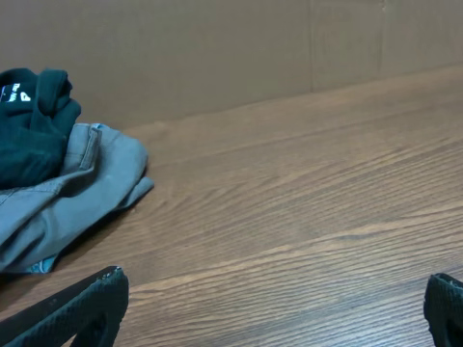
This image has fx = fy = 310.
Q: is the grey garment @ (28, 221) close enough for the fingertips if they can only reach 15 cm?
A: No
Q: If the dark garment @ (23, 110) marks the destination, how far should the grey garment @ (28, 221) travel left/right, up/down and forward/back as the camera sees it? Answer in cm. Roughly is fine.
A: 4 to the left, 11 up, 4 forward
